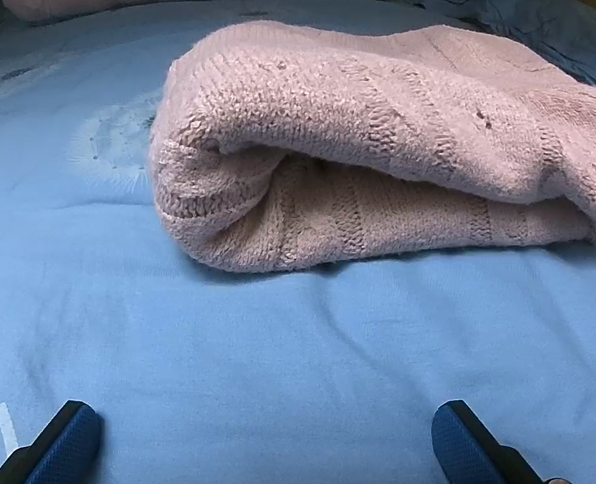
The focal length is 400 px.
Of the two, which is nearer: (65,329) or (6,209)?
(65,329)

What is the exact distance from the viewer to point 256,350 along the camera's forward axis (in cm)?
11.9

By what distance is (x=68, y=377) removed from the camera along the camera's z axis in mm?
106

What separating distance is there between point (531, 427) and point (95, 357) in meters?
0.14

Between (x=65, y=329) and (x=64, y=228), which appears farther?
(x=64, y=228)

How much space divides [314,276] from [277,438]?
0.202 feet

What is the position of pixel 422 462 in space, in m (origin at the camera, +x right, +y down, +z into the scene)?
(0.036, 0.059, 0.094)

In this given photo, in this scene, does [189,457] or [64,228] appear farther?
[64,228]

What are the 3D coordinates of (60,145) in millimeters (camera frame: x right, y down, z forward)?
(-147, -65, 217)

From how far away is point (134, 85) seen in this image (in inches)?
11.41

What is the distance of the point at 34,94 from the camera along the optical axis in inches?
11.83

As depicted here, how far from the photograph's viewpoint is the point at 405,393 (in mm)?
111

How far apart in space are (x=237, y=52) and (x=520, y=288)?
13.8cm

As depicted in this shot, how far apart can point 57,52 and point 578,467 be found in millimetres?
611

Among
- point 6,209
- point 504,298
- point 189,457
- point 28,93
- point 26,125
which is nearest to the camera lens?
point 189,457

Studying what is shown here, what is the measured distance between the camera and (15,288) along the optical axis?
130 mm

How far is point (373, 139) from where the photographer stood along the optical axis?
4.71 inches

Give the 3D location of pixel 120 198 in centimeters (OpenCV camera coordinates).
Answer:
(-8.2, -2.2, 17.5)

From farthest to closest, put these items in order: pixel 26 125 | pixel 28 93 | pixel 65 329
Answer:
pixel 28 93 > pixel 26 125 > pixel 65 329

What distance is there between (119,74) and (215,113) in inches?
10.68

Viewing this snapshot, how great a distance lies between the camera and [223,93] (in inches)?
4.33

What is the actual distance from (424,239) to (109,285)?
119mm

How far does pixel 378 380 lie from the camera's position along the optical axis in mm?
113
